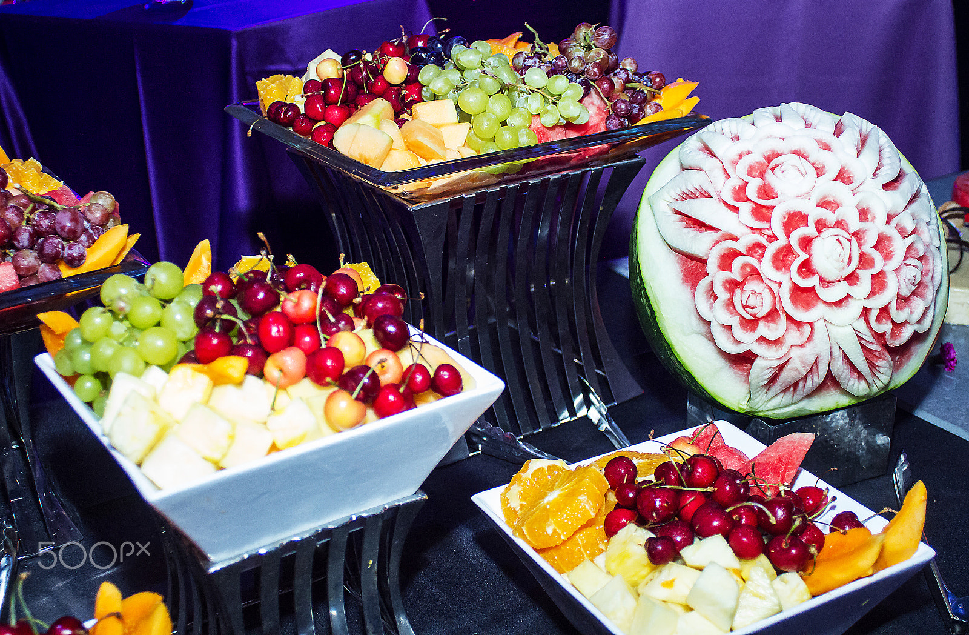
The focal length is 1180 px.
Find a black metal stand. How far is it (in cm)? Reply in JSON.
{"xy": [500, 280], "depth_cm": 113.5}
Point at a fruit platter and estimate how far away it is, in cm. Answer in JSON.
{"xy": [470, 108], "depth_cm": 105.9}
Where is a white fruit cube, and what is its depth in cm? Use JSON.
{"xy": [174, 463], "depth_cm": 70.0}
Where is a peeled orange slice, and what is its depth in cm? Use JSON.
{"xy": [558, 505], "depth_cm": 85.5}
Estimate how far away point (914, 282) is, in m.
0.976
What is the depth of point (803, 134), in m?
0.997
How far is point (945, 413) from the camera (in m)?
1.158
